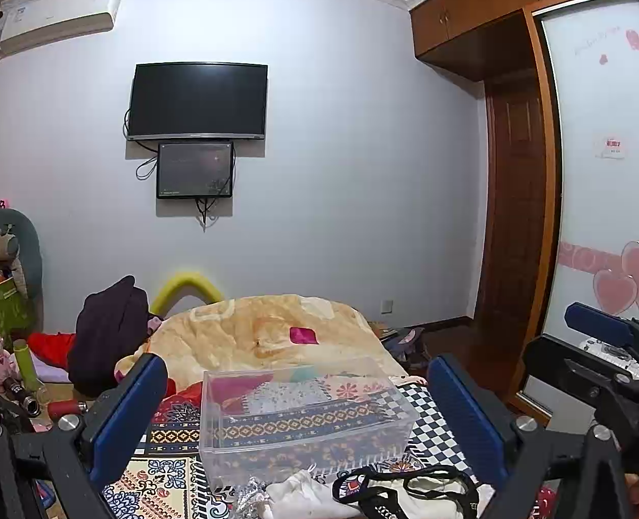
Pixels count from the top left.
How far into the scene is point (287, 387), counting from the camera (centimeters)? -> 43.9 cm
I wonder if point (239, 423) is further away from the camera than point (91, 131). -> no
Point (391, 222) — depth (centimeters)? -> 199.6 cm
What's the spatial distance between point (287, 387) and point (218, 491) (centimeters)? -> 19.2 cm
